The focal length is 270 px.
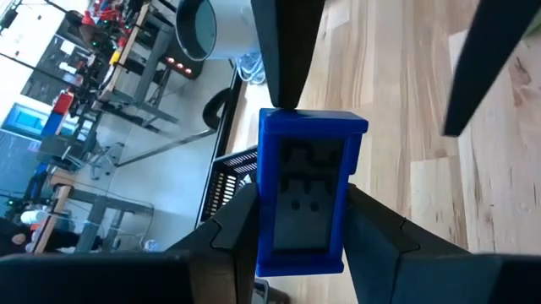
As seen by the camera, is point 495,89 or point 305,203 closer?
point 305,203

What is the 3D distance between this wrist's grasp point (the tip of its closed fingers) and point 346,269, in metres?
0.220

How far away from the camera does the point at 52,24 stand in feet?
10.379

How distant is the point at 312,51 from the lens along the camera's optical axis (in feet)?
0.324

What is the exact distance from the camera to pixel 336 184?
95 mm

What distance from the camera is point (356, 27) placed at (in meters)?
0.420

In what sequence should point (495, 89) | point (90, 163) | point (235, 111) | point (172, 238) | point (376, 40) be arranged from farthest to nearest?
point (90, 163) > point (172, 238) > point (235, 111) > point (376, 40) > point (495, 89)

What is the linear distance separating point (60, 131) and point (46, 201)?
35.07 inches

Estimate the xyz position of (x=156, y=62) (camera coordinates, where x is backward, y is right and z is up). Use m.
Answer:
(-3.324, -1.410, 1.116)

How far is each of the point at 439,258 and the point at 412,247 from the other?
0.012 metres

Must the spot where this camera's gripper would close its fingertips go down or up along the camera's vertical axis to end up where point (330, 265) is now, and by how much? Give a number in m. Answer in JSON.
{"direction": "down", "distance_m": 0.022}

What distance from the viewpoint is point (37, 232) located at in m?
2.394

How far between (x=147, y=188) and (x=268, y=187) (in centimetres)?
376.7

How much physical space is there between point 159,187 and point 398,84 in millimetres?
3305

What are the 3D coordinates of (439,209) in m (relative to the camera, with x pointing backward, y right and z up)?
(-0.248, 0.153, -0.050)

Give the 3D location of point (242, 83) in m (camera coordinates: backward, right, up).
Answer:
(-0.637, -0.070, 0.166)

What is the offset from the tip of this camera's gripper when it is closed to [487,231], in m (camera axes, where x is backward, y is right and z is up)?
(-0.108, 0.163, -0.043)

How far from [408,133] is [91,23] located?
3985mm

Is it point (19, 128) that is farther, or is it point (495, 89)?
point (19, 128)

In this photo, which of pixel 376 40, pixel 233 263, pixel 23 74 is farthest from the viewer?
pixel 23 74

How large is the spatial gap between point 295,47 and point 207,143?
8.999 ft

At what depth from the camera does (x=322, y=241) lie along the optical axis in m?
0.101

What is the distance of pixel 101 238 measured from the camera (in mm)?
2936

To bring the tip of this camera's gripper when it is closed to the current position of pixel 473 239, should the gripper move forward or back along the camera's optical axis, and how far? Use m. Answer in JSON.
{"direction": "forward", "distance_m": 0.113}

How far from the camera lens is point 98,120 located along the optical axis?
3.608 metres

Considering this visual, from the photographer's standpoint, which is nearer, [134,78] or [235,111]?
[235,111]

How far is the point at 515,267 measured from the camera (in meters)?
0.035
